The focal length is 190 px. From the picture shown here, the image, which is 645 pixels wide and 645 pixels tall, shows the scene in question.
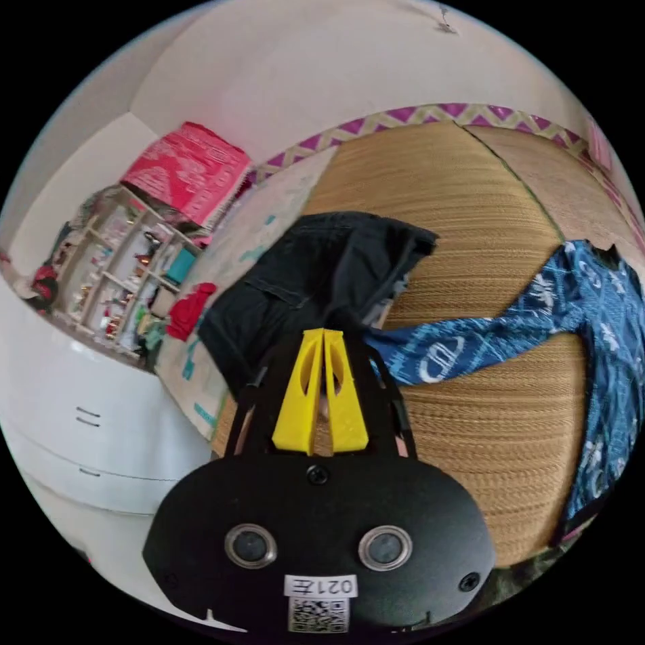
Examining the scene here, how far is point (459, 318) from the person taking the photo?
0.710 ft

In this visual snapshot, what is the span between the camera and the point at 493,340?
183 mm

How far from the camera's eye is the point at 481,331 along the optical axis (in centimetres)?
19.6

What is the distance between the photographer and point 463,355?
0.196 m

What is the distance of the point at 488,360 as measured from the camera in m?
0.179

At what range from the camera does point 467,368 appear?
190 mm
